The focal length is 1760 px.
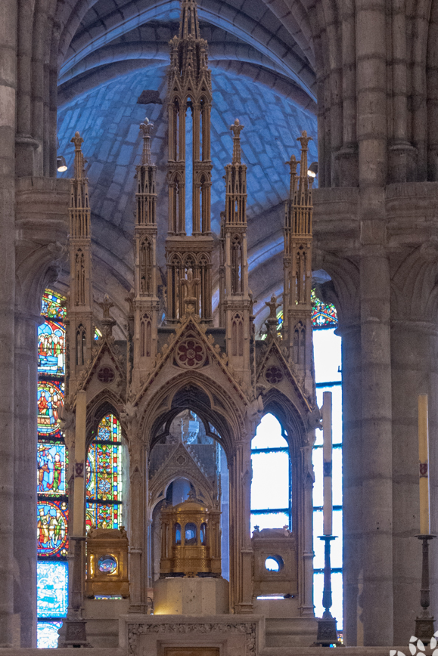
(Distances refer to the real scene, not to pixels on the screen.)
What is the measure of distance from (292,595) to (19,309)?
16.0 ft

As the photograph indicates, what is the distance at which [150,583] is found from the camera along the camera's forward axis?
15.9 m

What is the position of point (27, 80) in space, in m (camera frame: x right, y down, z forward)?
(-1.95, -2.52, 17.80)

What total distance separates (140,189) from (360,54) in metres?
4.30

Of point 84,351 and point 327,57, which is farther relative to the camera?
point 327,57

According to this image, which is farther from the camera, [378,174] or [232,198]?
[378,174]

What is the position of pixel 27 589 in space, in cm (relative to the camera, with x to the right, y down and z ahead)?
(-187, 256, 1717)

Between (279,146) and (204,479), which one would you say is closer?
(204,479)

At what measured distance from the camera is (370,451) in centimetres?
1725

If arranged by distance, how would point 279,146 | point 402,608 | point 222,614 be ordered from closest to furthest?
point 222,614 → point 402,608 → point 279,146

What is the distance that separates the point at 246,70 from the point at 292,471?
13.1m

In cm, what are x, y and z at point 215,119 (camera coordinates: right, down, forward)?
(-5, -351, 2942)

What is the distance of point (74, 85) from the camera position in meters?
26.1

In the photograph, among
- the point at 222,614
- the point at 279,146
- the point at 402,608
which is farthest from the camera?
the point at 279,146

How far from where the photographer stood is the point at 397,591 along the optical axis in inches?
673

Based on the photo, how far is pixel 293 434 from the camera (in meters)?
14.5

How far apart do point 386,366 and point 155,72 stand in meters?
11.8

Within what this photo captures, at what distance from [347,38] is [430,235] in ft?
7.48

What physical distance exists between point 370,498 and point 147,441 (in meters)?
3.67

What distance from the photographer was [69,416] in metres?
14.3

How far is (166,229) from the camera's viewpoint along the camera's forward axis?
30.4m

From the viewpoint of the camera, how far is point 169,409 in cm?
1440

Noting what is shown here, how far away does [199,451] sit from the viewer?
56.6ft
